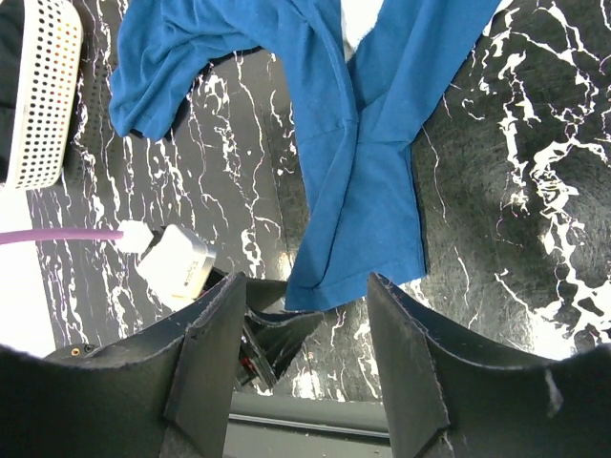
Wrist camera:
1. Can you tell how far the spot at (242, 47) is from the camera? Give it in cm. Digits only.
41.3
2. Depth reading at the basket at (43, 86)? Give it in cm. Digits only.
53.9
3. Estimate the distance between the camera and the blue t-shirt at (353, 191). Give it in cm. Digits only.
36.4
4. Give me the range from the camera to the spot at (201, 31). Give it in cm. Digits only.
42.1
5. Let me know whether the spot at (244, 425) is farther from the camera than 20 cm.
Yep
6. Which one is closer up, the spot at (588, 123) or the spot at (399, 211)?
spot at (588, 123)
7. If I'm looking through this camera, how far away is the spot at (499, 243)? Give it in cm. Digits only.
30.7
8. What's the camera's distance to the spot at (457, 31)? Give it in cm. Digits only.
30.0
